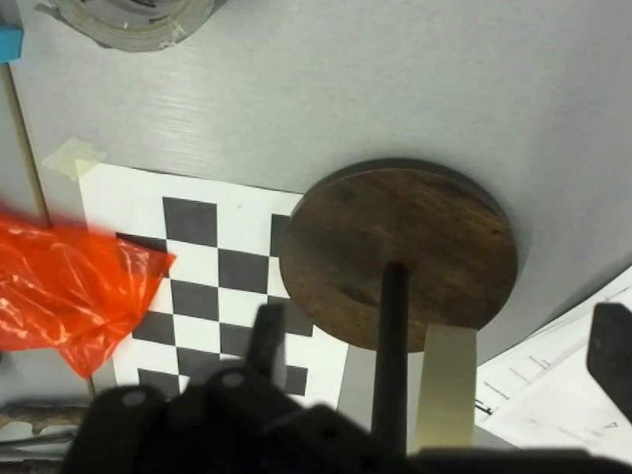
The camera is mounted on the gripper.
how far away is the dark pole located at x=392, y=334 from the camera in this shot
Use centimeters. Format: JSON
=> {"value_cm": 34.4}
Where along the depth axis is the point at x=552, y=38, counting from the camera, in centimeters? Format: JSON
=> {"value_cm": 31.3}
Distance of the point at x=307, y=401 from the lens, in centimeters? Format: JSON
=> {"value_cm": 53.1}
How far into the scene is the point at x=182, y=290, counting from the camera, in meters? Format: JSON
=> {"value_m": 0.471}
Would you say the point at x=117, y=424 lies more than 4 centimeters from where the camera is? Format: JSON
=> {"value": true}
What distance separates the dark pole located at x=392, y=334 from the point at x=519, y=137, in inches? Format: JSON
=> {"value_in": 5.7}
